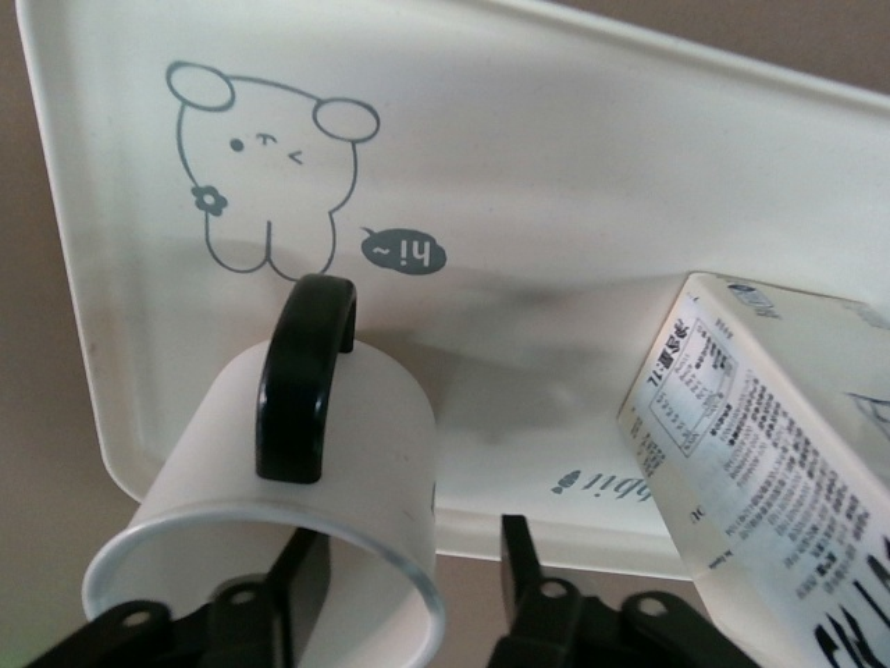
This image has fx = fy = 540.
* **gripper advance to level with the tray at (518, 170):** 1.3 cm
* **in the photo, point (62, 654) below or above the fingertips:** below
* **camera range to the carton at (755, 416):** 14.7 cm
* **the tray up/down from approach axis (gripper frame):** up 11.4 cm
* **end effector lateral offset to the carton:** right 9.5 cm
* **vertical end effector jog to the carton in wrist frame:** up 4.2 cm
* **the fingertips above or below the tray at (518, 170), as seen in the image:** below
